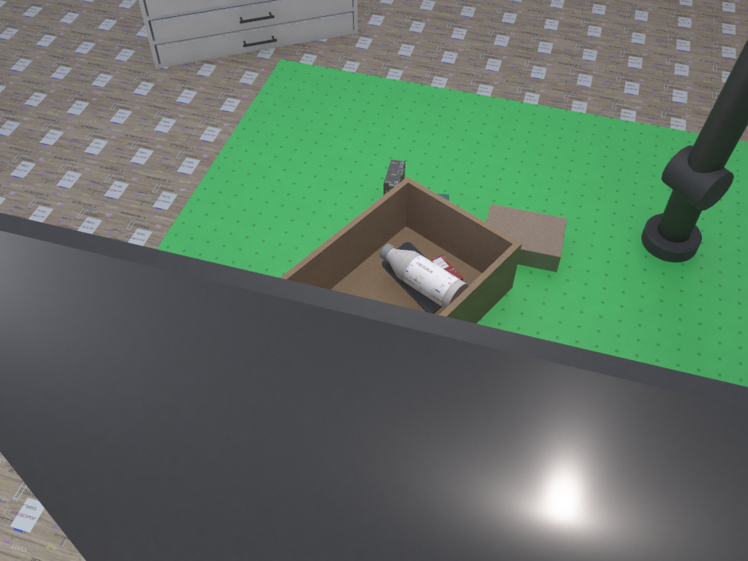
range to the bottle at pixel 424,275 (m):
1.3
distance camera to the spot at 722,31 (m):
3.2
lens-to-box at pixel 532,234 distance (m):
1.4
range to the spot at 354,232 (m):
1.4
